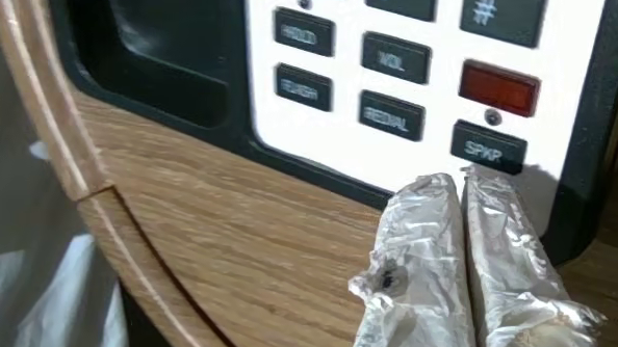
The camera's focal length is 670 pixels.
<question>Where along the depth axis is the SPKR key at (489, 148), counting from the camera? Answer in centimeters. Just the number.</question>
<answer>12</answer>
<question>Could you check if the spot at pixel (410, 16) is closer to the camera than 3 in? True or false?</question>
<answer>False.</answer>
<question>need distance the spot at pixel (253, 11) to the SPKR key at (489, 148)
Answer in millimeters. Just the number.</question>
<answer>54</answer>
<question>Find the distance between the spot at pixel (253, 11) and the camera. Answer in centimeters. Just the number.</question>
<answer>14</answer>
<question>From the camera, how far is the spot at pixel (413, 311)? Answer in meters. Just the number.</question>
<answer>0.09</answer>
